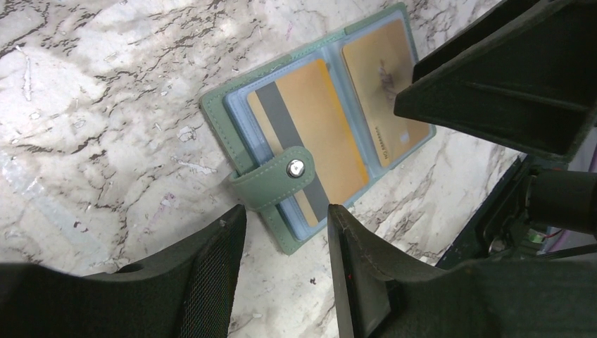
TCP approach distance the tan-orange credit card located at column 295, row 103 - 0.056 meters.
